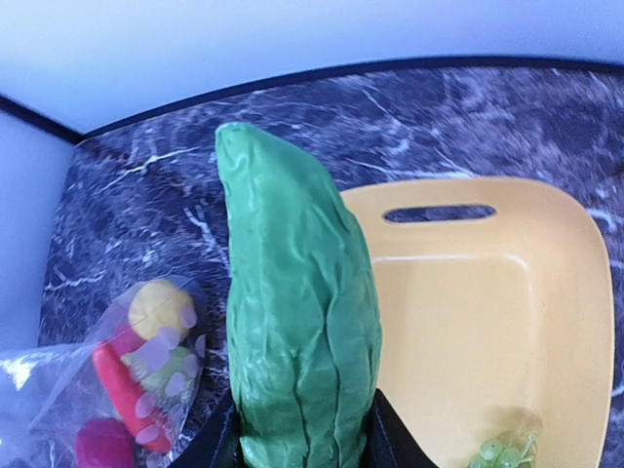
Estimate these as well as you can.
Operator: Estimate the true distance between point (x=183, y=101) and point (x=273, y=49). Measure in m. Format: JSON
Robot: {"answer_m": 0.21}
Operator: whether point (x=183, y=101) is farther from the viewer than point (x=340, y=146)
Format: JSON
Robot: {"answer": true}
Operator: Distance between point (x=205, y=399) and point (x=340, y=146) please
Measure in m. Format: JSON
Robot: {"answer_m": 0.33}
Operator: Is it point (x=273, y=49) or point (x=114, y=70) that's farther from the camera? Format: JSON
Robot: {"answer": "point (x=114, y=70)"}
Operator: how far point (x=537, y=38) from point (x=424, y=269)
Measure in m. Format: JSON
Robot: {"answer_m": 0.29}
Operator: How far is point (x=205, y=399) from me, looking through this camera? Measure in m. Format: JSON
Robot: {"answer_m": 0.35}
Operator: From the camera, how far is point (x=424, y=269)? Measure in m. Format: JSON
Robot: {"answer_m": 0.28}
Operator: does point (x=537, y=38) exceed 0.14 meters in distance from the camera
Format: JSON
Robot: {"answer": true}
